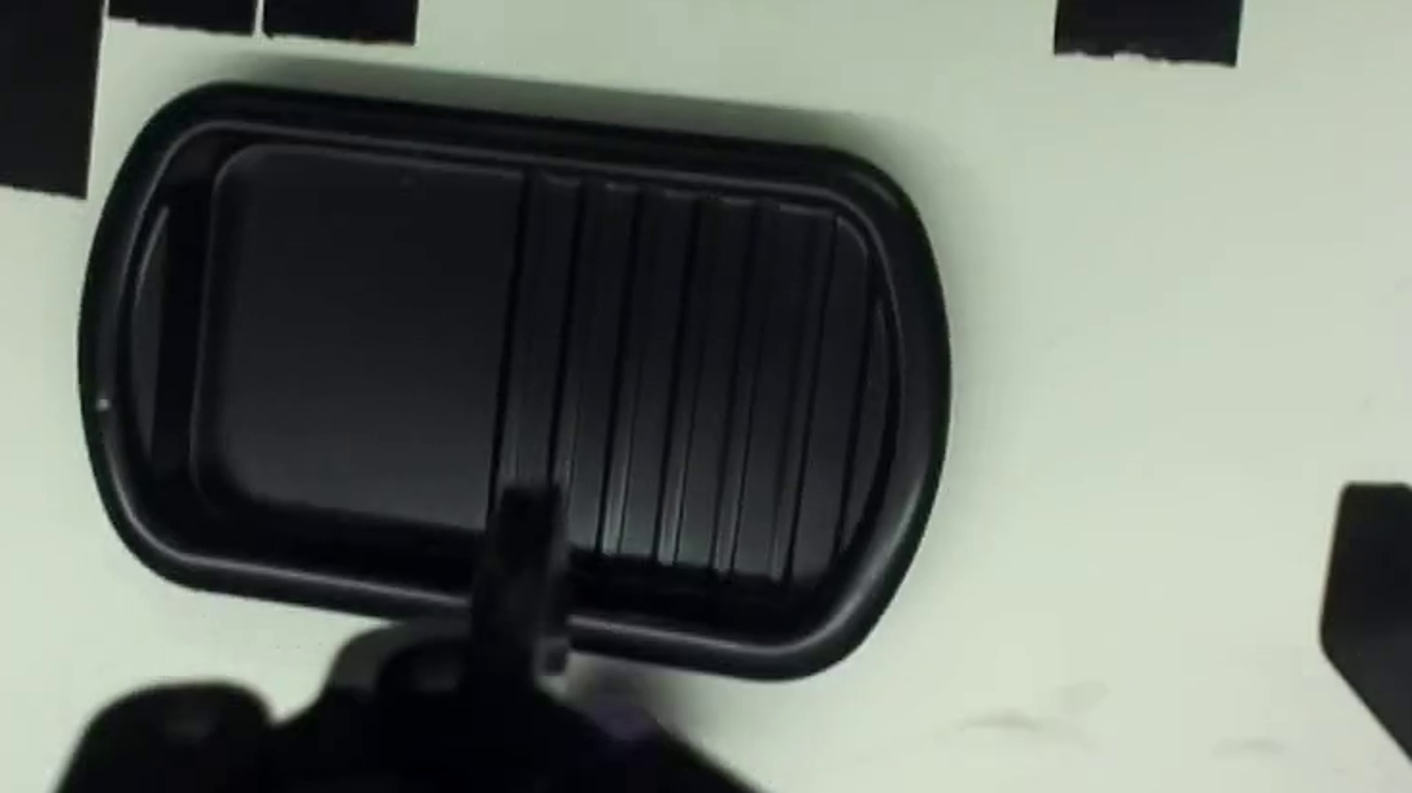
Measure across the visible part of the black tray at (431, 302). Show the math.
True size ≈ 26.1 cm
Edges: (81, 335), (944, 430)
Size in the image = sqrt((944 - 81)^2 + (430 - 335)^2) = 868 px
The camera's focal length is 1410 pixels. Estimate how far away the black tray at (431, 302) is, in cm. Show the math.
Distance from the camera = focal length * true size / size in the image = 1410 * 26.1 / 868 = 42.4 cm
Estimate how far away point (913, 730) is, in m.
0.422
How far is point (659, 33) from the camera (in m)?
0.421
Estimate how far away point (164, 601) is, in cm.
45.6
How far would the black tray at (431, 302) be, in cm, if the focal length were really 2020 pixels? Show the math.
Distance from the camera = focal length * true size / size in the image = 2020 * 26.1 / 868 = 60.7 cm
